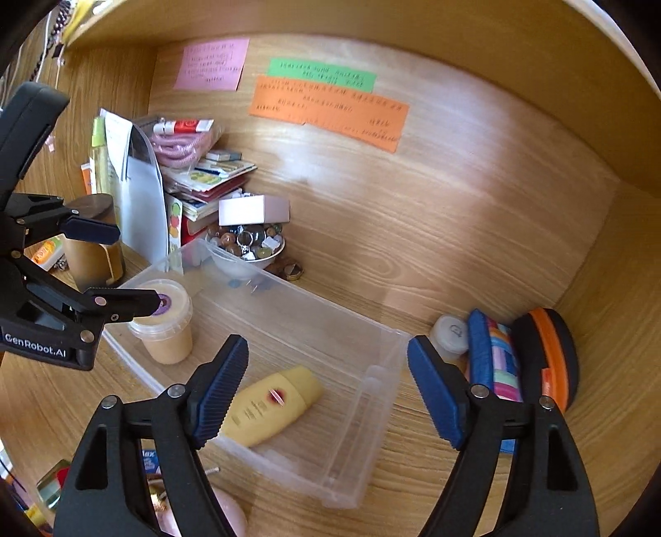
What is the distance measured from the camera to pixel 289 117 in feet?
0.951

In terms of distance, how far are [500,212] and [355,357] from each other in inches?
9.94

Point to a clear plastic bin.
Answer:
(331,331)

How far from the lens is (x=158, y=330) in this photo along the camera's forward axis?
0.179 meters

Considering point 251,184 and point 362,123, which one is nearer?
point 362,123

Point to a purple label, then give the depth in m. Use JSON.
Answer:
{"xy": [165, 303], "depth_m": 0.201}

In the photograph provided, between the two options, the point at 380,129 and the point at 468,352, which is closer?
the point at 380,129

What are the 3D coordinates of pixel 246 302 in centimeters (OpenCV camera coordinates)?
(-10.3, 3.6, 31.5)

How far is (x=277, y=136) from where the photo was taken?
30.9cm

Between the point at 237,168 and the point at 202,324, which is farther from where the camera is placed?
the point at 237,168

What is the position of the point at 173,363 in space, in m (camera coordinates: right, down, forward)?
(-0.154, 0.090, 0.213)

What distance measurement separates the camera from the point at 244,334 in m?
0.280

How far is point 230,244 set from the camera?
12.17 inches

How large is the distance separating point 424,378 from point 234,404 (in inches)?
6.50

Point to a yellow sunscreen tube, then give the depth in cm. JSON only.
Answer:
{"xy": [273, 403], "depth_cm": 19.4}

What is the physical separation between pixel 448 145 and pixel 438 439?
33.7cm

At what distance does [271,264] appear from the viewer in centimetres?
33.9

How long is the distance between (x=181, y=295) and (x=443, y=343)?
1.057 ft

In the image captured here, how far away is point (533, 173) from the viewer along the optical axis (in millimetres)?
217

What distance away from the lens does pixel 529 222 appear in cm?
24.8
